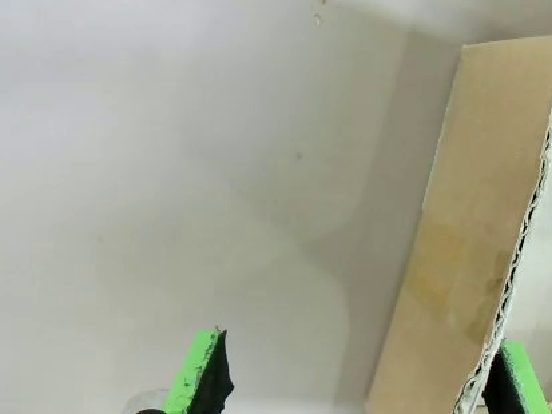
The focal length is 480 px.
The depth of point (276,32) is 26 cm.
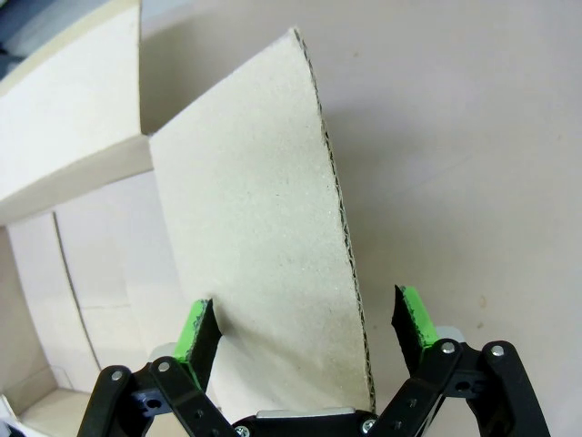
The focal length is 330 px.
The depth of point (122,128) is 18 cm.
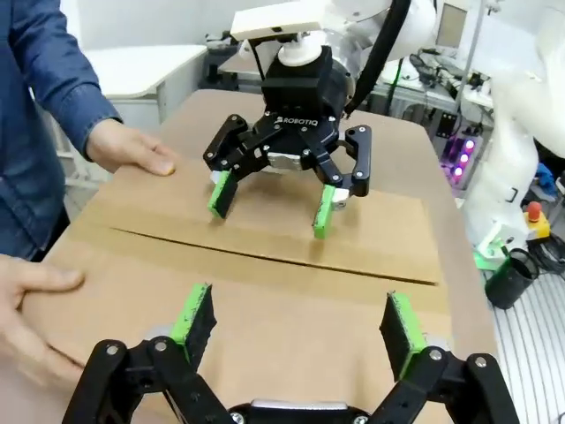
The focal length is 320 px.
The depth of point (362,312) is 22 cm.
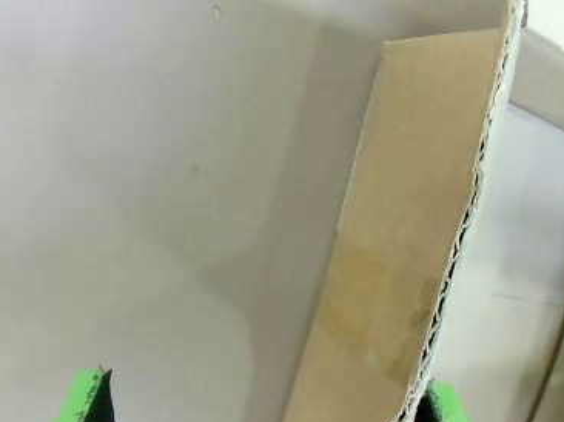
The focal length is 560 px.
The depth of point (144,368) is 28 cm.
